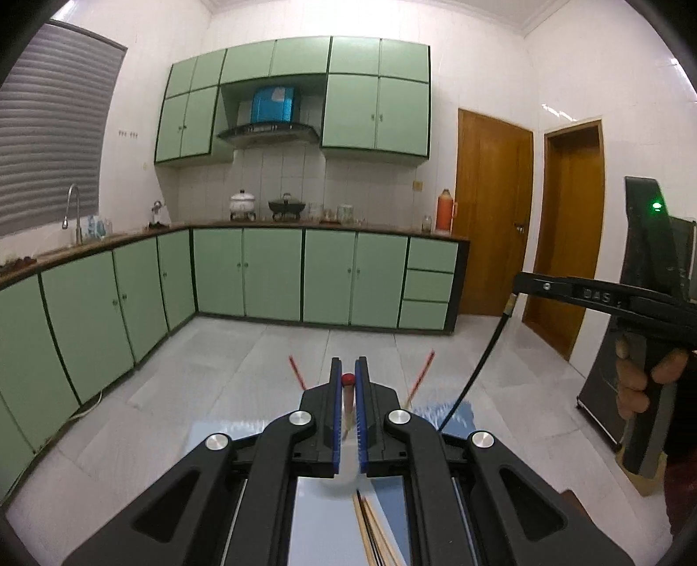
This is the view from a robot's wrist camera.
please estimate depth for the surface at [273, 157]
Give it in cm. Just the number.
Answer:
222.0
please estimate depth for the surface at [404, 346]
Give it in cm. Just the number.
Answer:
188.1
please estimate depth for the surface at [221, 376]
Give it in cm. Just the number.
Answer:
135.9
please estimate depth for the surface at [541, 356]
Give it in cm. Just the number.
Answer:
173.9
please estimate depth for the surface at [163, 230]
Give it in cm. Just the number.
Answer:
152.1
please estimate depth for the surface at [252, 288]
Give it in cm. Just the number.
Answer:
199.3
